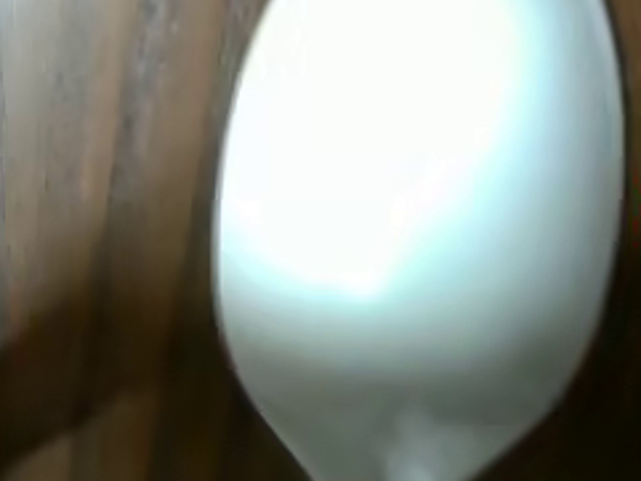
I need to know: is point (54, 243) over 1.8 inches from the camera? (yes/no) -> yes
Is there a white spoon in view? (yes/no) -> yes
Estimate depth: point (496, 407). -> 3.6 inches
